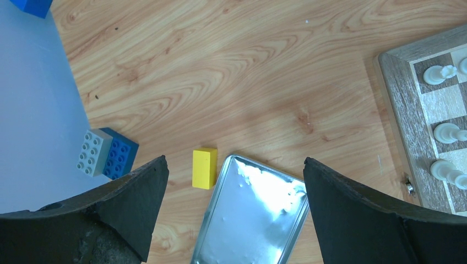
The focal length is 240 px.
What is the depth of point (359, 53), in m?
0.264
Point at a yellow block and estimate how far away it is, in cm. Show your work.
Position in the image: (205, 155)
Edge pixels: (203, 188), (205, 148)
Size in pixels = sqrt((205 - 203)**2 + (188 - 148)**2) = 40 px
Real size ~ 5.4 cm
Distance from the camera = focal length * real size / size in pixels = 240 * 5.4 / 40 = 32.4 cm
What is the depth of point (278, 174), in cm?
30.1
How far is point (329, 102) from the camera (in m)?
0.278
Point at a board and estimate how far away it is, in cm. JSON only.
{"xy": [423, 105], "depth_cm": 23.1}
